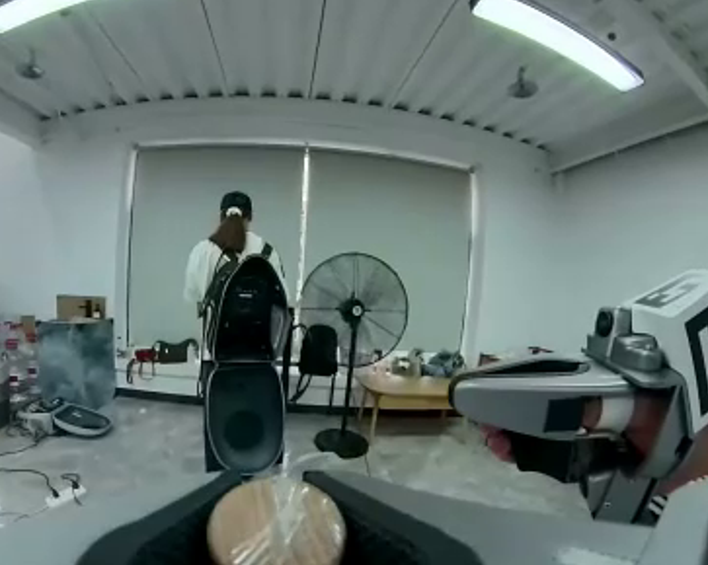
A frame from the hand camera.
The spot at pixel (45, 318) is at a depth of 1.858 m.
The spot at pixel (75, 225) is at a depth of 1.991 m.
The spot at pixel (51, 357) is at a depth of 1.499 m.
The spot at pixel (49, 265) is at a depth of 1.895 m.
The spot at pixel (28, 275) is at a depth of 1.815 m.
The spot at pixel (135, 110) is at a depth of 2.124 m.
